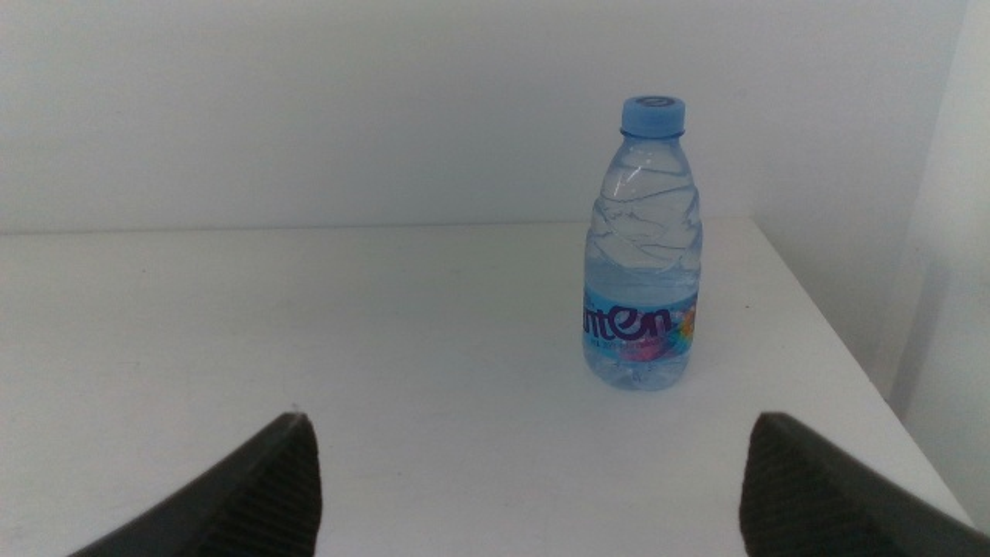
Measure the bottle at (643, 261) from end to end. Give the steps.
Actual size ≈ 16.6 cm
Edge pixels: (640, 389), (647, 97)
Size in the image = sqrt((647 - 640)^2 + (389 - 97)^2) = 292 px
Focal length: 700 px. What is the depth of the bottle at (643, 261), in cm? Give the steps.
Depth = focal length * actual size / size in the image = 700 * 16.6 / 292 = 39.8 cm
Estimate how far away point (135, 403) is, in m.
0.412
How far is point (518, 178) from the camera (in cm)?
62.4
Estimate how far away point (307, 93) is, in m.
0.586
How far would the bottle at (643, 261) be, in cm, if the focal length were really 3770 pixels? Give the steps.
Depth = focal length * actual size / size in the image = 3770 * 16.6 / 292 = 214.3 cm
